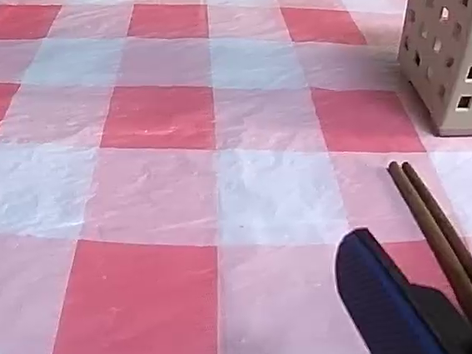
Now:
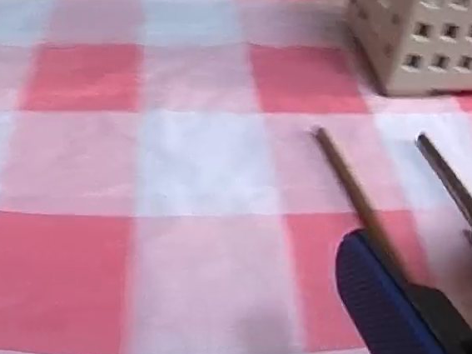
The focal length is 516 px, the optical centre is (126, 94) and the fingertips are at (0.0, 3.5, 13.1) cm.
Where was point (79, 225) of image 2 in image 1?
[165, 254]
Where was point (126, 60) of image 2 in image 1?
[197, 101]
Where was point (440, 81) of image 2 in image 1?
out of view
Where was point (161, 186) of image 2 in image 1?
[240, 219]
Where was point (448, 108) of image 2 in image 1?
out of view
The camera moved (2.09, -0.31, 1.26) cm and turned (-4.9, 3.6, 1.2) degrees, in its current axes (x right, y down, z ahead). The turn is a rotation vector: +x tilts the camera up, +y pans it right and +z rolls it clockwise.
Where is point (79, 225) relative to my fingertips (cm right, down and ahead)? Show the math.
In image 1: (165, 254)
Lens distortion: small
Corrected for the turn = (165, 254) rotated by (4.9, -3.6, -1.2) degrees = (135, 206)
Shift in x = 135 - 79 = 56 px
Pixels from centre = 135 - 126 = 9 px
Depth = (focal length · move right - pixels from centre · move ahead) / shift = (516 · 2.09 - 9 · 1.26) / 56 = (1078.44 - 11.34) / 56 = 1067.1 / 56 = 19.1 cm
Right of the camera ≈ -1.8 cm
Down from the camera ≈ 5.0 cm
Offset = (right, down, depth) - fingertips = (-1.8, 5.0, 19.1) - (0.0, 3.5, 13.1) = (-1.8, 1.5, 6.0) cm
Between the fingers? no
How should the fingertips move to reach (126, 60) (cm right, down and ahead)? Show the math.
In image 1: (197, 101)
Lens distortion: small
Corrected for the turn = (197, 101) rotated by (4.9, -3.6, -1.2) degrees = (164, 56)
Shift in x = 164 - 126 = 38 px
Pixels from centre = 164 - 126 = 38 px
Depth = (focal length · move right - pixels from centre · move ahead) / shift = (516 · 2.09 - 38 · 1.26) / 38 = (1078.44 - 47.88) / 38 = 1030.56 / 38 = 27.1 cm
Right of the camera = (x - centre x) · depth / focal length = (126 - 126) · 27.1 / 516 = 0.0 cm
Down from the camera = (y - centre y) · depth / focal length = (60 - 94) · 27.1 / 516 = -1.8 cm
Offset = (right, down, depth) - fingertips = (0.0, -1.8, 27.1) - (0.0, 3.5, 13.1) = (0.0, -5.3, 14.0) cm
Between the fingers? no
